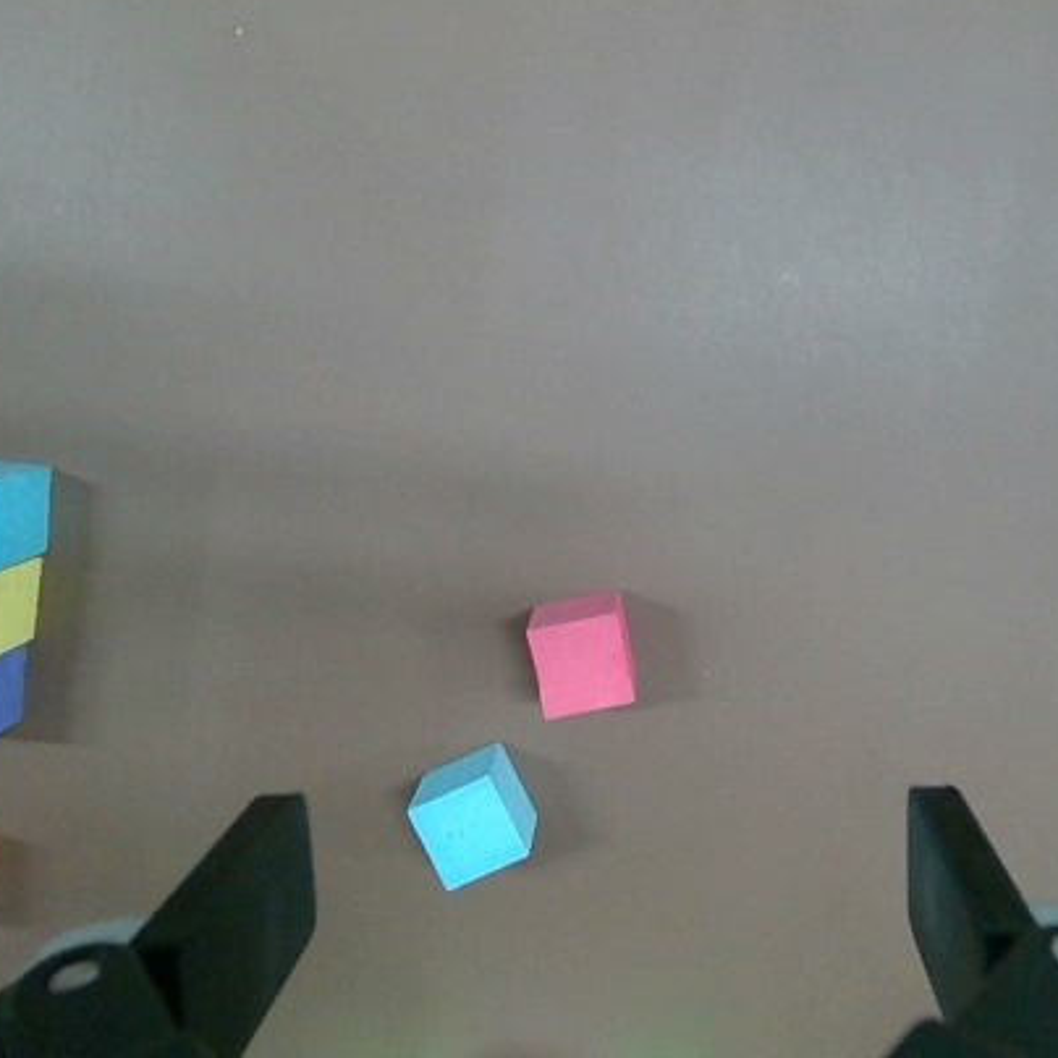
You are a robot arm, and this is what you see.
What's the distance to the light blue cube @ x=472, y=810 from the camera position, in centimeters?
I'd say 64.4 cm.

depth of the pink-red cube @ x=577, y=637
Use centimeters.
Maybe 63.4 cm.

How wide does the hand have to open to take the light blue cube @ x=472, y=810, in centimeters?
I'd say 7.3 cm.

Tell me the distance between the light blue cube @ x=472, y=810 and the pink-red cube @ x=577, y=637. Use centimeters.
13.2 cm

